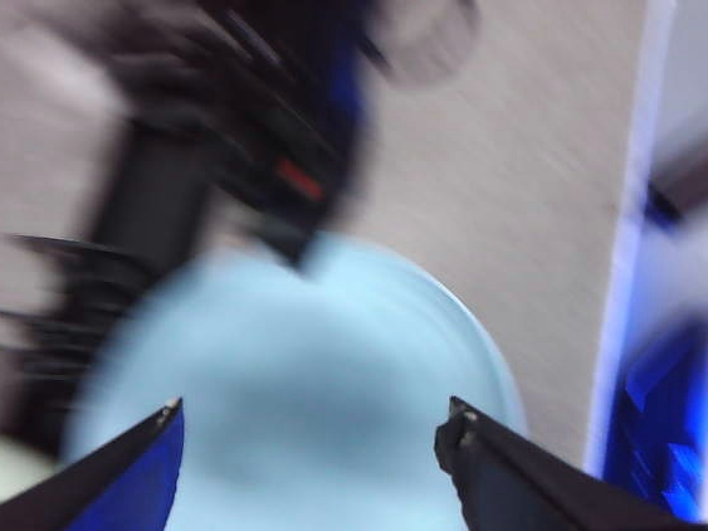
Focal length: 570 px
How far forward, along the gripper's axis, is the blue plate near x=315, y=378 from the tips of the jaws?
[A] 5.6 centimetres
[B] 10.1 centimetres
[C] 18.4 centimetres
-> C
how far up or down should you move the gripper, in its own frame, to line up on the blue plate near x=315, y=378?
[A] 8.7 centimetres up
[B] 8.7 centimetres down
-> B
